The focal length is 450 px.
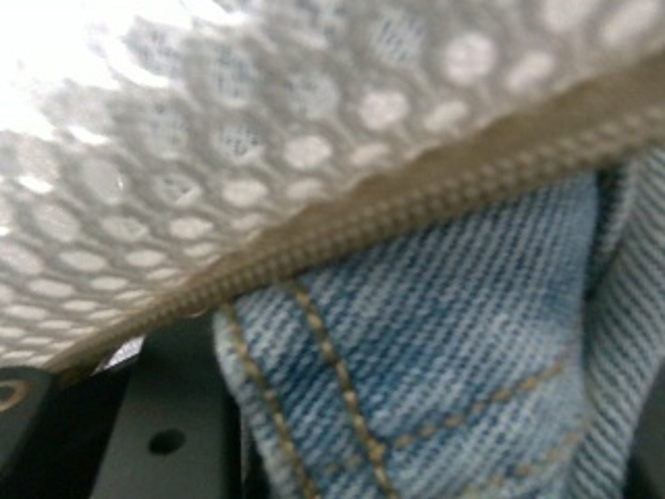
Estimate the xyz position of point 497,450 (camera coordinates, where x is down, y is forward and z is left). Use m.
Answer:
(0.024, 0.053, -0.020)

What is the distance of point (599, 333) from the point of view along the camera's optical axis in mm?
59

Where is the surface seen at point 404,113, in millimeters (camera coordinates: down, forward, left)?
(-17, 56, -9)

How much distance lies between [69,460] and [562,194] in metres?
0.081

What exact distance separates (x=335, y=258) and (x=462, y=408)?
0.93 inches

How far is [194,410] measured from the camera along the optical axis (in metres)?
0.065

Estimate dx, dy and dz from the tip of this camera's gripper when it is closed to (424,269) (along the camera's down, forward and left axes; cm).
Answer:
(-0.4, -5.7, 0.0)

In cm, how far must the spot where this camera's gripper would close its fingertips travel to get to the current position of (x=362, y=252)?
5.6

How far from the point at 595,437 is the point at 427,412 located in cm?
2.4

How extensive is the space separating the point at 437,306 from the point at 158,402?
0.043m

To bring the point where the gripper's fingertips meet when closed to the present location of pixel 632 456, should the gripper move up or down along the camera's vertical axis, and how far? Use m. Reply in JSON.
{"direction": "down", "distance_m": 0.021}

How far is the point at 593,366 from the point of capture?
0.195ft

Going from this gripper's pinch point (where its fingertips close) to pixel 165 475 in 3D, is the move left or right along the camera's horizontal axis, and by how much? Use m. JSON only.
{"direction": "left", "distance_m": 0.032}

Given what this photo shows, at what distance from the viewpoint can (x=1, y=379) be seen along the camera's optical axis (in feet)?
0.225

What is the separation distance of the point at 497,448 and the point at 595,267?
2.7 cm

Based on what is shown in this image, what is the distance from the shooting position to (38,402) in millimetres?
66

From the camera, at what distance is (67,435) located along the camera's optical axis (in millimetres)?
71

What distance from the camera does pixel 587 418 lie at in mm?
58

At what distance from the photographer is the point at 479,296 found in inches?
2.16

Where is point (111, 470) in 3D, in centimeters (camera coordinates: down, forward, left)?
(2.8, 5.7, 2.8)

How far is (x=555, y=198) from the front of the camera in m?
0.056

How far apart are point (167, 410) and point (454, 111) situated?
5.7 cm
